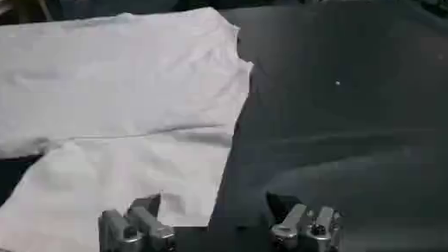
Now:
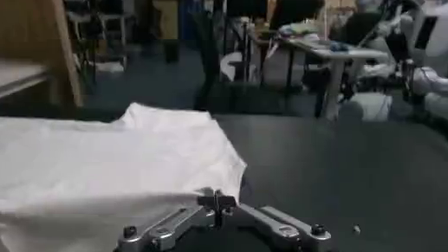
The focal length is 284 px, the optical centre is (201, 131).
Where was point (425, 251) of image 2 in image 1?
[394, 91]
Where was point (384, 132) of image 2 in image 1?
[365, 8]
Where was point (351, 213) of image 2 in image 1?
[334, 74]
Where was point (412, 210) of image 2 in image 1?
[386, 65]
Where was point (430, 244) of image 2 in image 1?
[397, 86]
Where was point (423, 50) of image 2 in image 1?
out of view
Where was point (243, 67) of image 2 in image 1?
out of view
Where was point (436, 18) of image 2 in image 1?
out of view
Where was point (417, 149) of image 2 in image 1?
[394, 19]
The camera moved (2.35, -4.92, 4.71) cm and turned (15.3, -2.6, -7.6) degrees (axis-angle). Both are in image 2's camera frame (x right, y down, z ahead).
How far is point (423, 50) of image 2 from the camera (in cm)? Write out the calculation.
Same point in image 1: out of view, so can't triangulate
Estimated depth: about 149.5 cm
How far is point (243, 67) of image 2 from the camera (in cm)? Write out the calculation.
Same point in image 1: out of view, so can't triangulate
Estimated depth: about 200.4 cm
